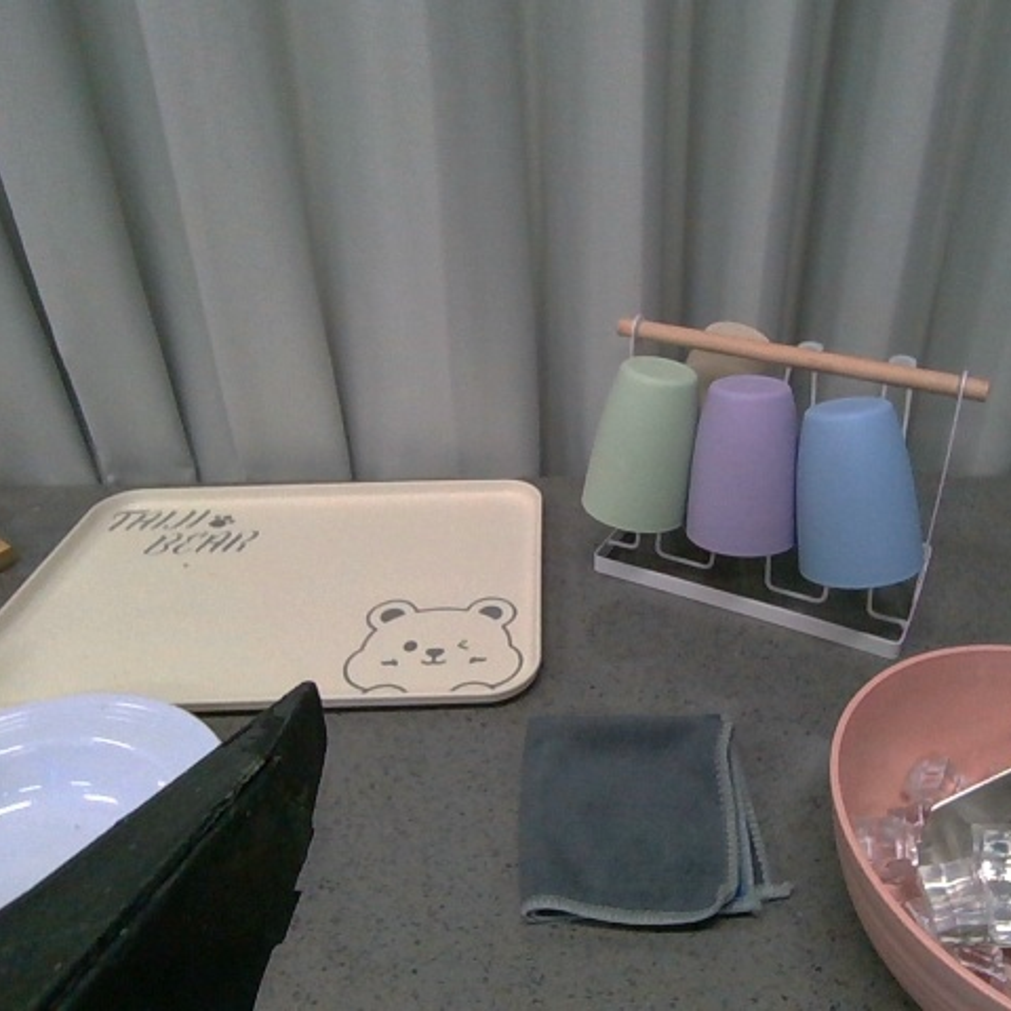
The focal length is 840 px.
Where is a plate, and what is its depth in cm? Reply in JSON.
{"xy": [386, 590], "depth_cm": 62.9}
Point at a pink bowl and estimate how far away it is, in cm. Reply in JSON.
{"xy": [948, 700], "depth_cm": 42.1}
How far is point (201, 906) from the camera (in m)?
0.073
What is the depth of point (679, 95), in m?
0.663
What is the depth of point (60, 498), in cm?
75.5
